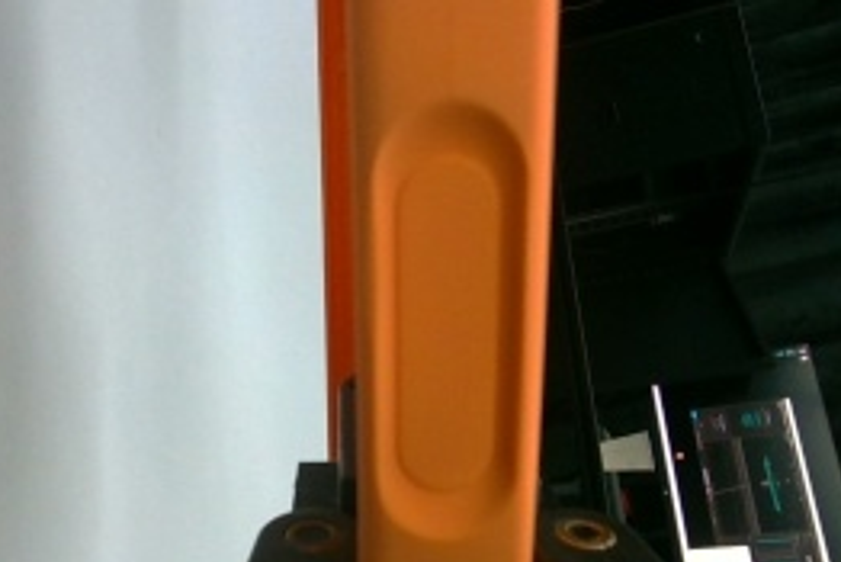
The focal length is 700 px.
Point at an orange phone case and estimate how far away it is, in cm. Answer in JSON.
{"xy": [450, 56], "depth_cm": 4.2}
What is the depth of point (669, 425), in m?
1.631
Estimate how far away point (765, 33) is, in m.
2.203
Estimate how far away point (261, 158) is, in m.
0.321
